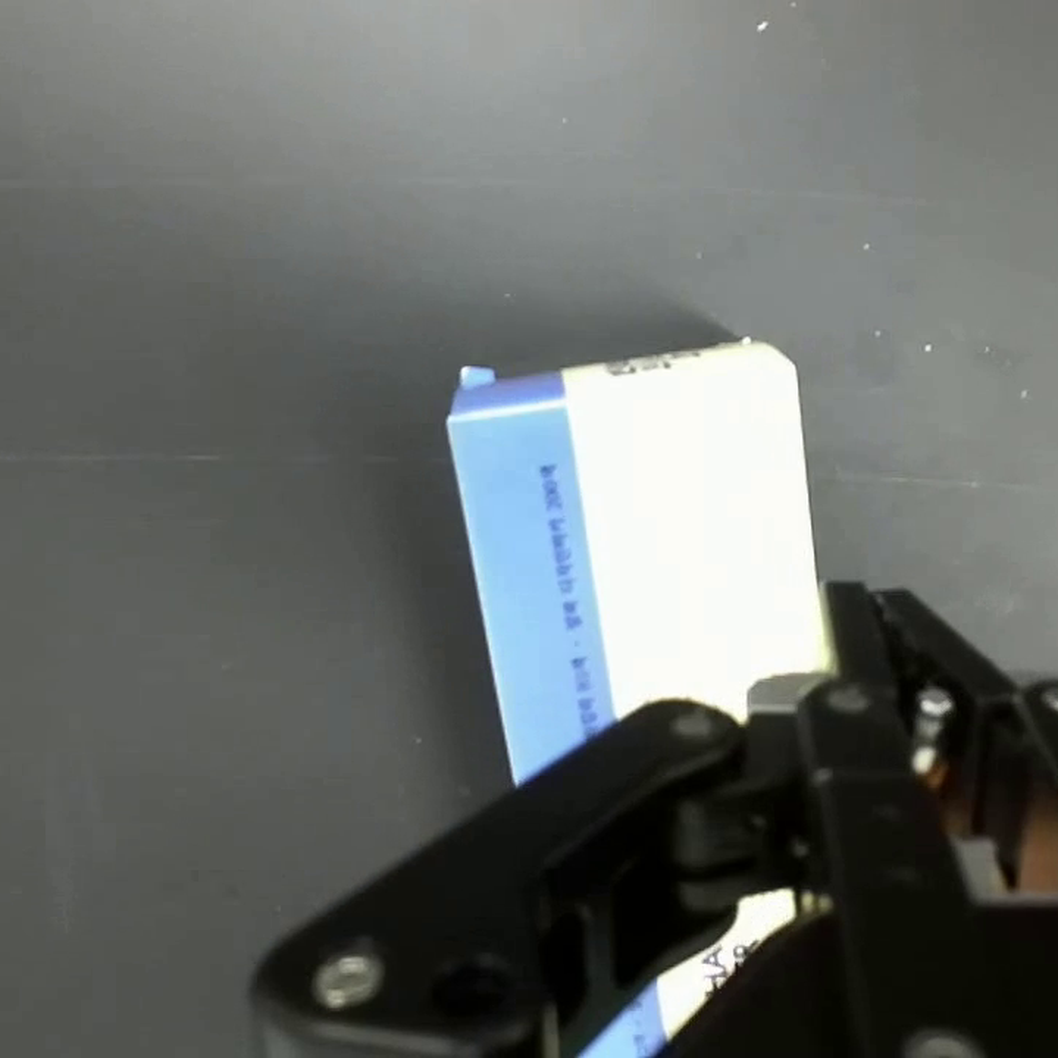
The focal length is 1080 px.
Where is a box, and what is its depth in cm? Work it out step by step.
Location: (631, 457)
Endpoints: (477, 577), (811, 536)
Span in the image = √((811 - 477)² + (577 - 536)²) = 337 px
Real span ≈ 7.4 cm
Depth = focal length × real span / span in the image = 1080 × 7.4 / 337 = 23.7 cm
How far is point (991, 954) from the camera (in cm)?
7.9
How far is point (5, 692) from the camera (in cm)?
26.6
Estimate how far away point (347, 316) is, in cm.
25.5
